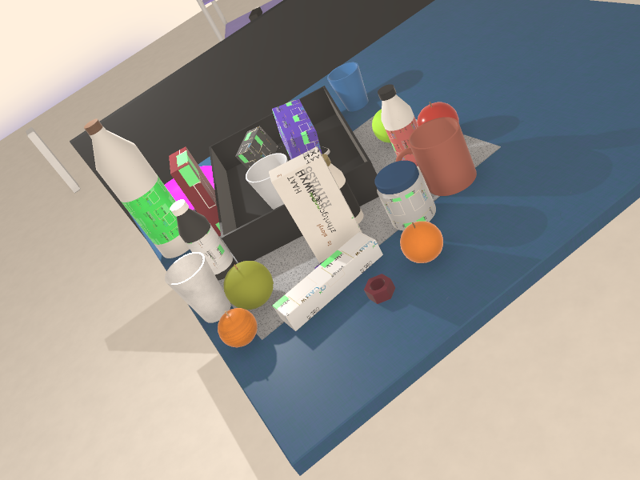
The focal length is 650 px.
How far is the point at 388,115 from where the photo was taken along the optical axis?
113.3cm

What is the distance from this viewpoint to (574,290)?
5.341ft

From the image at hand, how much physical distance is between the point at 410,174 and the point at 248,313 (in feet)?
1.10

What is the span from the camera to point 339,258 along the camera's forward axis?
1.05 metres

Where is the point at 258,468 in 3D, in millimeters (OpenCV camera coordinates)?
(-153, 572, 1637)

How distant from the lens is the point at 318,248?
1.10 metres

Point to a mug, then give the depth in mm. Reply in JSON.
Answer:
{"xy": [443, 159], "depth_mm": 1062}

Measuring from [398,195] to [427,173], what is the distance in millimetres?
94

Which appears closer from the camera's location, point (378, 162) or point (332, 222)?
point (332, 222)

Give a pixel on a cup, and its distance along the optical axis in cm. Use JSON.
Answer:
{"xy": [349, 86], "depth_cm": 144.8}

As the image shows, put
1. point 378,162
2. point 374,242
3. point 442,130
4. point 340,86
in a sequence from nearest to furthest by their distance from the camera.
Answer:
point 374,242 < point 442,130 < point 378,162 < point 340,86

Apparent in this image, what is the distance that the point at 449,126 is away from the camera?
110.7 centimetres

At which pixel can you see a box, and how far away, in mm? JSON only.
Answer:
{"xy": [295, 129], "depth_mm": 1343}

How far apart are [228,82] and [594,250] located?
104.1 cm

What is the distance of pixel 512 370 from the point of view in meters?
1.53

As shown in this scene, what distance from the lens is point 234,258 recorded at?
4.098 feet

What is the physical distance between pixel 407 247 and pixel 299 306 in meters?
0.19

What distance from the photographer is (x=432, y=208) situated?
106.8 centimetres

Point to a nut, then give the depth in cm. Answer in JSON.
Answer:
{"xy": [379, 289], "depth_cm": 97.7}

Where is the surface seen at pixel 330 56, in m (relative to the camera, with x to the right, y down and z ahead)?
(0.027, -0.498, 1.774)

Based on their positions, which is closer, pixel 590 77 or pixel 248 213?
pixel 590 77
